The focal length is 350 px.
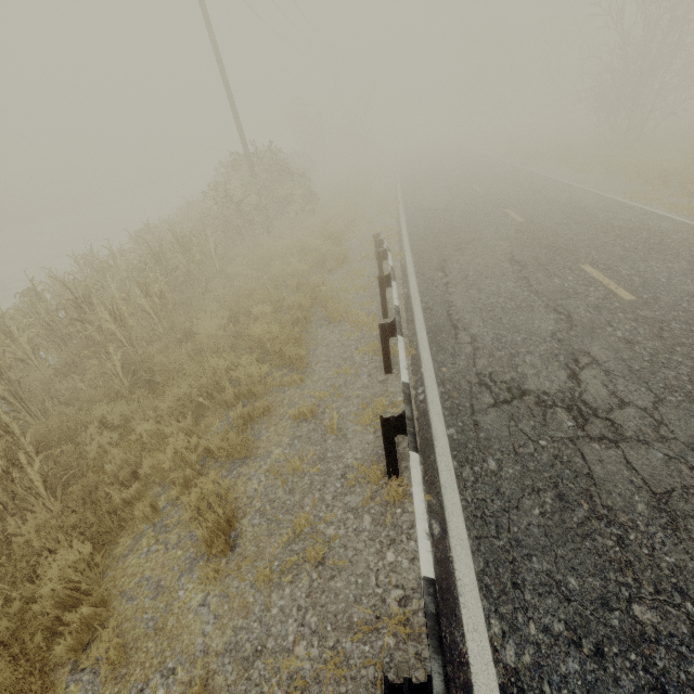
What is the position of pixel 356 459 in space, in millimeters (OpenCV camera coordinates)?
(117, 1430, 4422)

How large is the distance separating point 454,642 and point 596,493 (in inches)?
75.2

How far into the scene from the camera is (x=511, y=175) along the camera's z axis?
720 inches

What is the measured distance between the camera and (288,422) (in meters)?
5.20

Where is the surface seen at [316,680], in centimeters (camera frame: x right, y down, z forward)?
(-24, 258, 268)

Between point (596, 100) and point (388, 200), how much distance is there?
49.6 ft

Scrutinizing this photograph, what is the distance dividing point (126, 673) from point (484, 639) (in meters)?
2.95

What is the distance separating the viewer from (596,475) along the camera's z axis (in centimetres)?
348

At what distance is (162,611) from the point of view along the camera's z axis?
328 centimetres

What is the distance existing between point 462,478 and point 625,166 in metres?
19.4

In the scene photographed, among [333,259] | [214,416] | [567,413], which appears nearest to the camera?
[567,413]

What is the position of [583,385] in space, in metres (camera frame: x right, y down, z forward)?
(3.10, 0.50, 4.54)

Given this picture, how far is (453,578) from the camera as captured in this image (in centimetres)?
300

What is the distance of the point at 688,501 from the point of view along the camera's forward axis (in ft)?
10.2

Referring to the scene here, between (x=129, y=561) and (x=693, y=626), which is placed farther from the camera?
(x=129, y=561)

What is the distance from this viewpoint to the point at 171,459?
4.37 metres

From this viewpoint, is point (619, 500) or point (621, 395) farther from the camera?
point (621, 395)

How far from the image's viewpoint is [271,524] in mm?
3846

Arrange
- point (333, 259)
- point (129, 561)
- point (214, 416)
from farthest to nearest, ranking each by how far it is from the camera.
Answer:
1. point (333, 259)
2. point (214, 416)
3. point (129, 561)

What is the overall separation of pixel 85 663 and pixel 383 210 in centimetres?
1641

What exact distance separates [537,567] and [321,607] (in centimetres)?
190

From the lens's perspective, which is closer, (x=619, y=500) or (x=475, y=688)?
(x=475, y=688)
